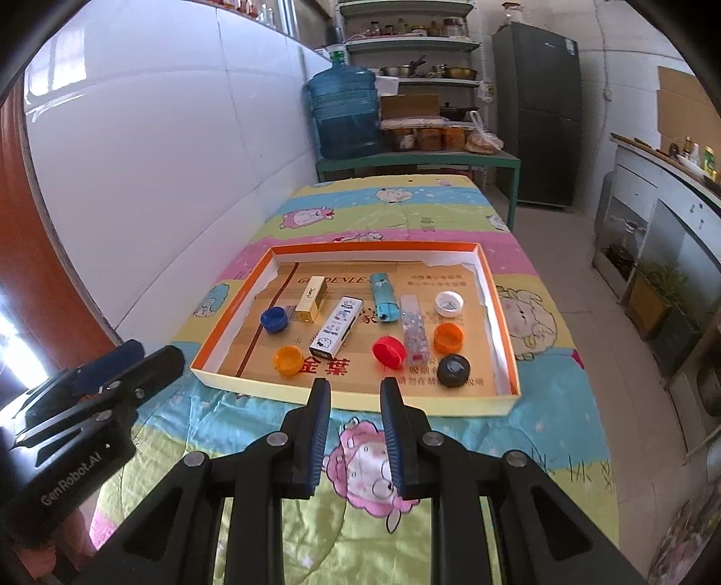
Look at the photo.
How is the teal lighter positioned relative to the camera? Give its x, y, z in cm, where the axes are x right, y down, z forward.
(2.9, -1.8, 30.4)
